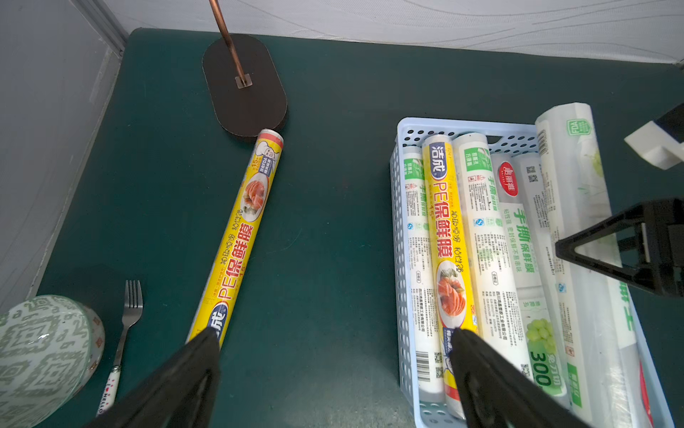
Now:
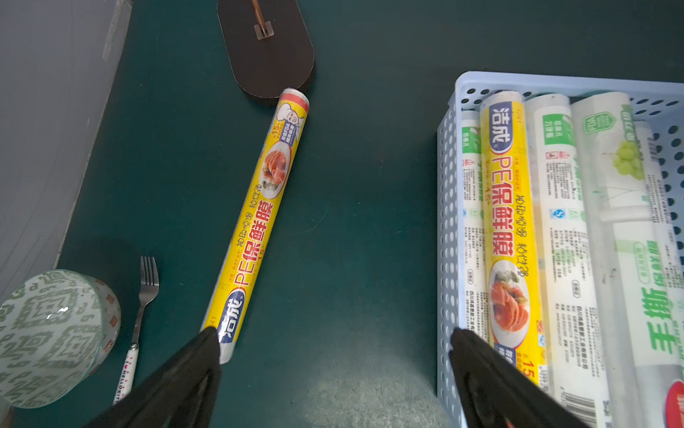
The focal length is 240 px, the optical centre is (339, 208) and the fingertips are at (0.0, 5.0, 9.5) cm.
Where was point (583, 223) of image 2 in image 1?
[498, 227]
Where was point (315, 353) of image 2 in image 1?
[293, 359]
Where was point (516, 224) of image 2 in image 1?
[452, 233]
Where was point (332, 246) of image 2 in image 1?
[306, 261]
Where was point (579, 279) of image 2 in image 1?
[497, 270]
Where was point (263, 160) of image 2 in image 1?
[244, 189]
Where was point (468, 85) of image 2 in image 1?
[407, 127]
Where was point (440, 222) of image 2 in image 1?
[394, 235]
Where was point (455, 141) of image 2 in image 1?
[399, 169]
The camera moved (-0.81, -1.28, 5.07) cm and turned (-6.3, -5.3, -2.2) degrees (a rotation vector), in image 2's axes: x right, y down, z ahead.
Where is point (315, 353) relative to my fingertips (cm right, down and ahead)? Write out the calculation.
In image 1: (293, 359)
Lens distortion: small
With the camera's turn undone = (293, 359) rotated by (6.3, 5.3, 2.2) degrees = (313, 321)
Parallax in y = 321 - 353 = -32 px
Pixels from centre = 321 - 208 = 113 px
Depth = (focal length * move down - pixels from centre * move ahead) / parallax = (240 * (-1.28) - 113 * 5.07) / (-32) = (-307.2 - 572.91) / (-32) = -880.11 / (-32) = 27.5 cm
Right of the camera ~ -2.7 cm
Down from the camera ~ 15.6 cm
Offset = (right, down, depth) - fingertips = (-2.7, 15.6, 27.5) - (0.0, 5.0, 9.5) = (-2.7, 10.6, 18.0) cm
Is that point where the fingertips would close? no
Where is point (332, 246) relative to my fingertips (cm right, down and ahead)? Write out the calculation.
In image 1: (306, 261)
Lens distortion: small, but non-square pixels can throw off triangulation
Depth by eye ~ 29.7 cm
Right of the camera ~ -0.8 cm
Down from the camera ~ 4.4 cm
Offset = (right, down, depth) - fingertips = (-0.8, 4.4, 29.7) - (0.0, 5.0, 9.5) = (-0.8, -0.6, 20.2) cm
Is that point where the fingertips would close? no
